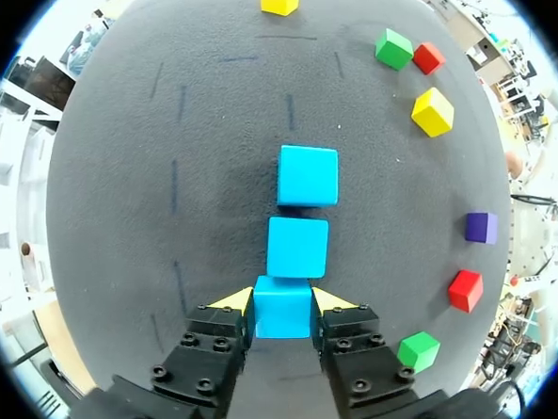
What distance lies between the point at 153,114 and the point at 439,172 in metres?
0.255

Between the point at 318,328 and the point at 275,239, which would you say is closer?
the point at 318,328

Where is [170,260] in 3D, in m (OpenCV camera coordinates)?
(-0.076, 0.035, 0.121)

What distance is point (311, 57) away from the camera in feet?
0.440

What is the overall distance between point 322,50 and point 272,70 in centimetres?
5.6

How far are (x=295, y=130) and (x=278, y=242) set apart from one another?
0.080 metres

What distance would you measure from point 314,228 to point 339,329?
0.167ft

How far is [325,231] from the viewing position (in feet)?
0.323

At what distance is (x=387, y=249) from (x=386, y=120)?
104 mm

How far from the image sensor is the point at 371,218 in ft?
0.429

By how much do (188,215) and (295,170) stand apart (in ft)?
0.253

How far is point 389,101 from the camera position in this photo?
0.448 ft

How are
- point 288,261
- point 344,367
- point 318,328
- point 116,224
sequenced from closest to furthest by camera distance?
point 344,367 → point 318,328 → point 288,261 → point 116,224

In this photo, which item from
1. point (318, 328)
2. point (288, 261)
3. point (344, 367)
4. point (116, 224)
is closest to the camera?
point (344, 367)

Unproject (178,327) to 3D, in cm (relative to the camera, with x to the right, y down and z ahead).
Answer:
(-7.8, 9.0, 11.9)

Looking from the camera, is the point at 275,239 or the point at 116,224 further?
the point at 116,224

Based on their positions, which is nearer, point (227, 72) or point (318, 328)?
point (318, 328)

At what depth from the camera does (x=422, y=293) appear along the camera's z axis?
0.131m

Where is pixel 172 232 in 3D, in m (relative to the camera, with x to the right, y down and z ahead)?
(-0.073, 0.015, 0.122)

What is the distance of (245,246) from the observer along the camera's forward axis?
4.93 inches

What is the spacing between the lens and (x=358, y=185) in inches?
5.16

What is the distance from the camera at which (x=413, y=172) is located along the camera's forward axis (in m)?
0.135

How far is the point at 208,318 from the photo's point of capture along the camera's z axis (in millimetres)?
67
